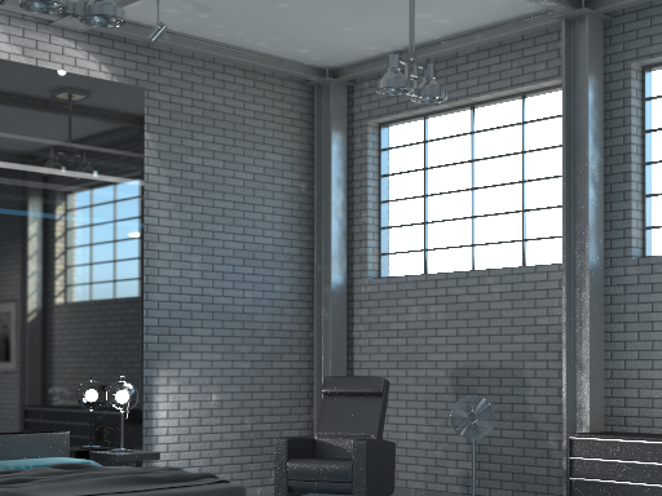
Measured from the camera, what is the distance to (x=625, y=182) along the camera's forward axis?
29.3 ft

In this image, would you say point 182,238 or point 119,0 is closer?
point 119,0

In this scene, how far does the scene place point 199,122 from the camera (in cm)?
1022

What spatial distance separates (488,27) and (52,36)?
11.6 ft

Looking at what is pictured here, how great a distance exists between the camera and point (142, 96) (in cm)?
963

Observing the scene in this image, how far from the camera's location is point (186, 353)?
9910 millimetres

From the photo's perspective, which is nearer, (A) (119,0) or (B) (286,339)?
(A) (119,0)

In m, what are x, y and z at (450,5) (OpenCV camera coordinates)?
(0.93, -1.88, 9.19)

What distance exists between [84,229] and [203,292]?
1391 millimetres

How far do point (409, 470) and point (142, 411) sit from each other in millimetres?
2528

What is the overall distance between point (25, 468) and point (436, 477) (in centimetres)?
379

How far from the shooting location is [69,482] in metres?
6.82

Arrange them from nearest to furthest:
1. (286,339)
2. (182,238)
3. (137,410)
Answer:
(137,410) < (182,238) < (286,339)

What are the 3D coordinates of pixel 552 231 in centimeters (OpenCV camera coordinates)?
(183, -13, 961)

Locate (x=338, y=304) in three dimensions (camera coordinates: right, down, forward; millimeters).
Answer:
(66, 532, 10792)

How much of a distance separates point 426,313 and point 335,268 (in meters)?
1.04

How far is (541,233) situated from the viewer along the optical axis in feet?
31.8

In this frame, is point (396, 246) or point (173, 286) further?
point (396, 246)

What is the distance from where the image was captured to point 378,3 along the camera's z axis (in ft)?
29.9

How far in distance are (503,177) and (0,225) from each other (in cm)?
424

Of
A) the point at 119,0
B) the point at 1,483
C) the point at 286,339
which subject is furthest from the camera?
the point at 286,339

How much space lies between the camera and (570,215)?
8988 millimetres

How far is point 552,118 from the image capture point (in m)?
9.68
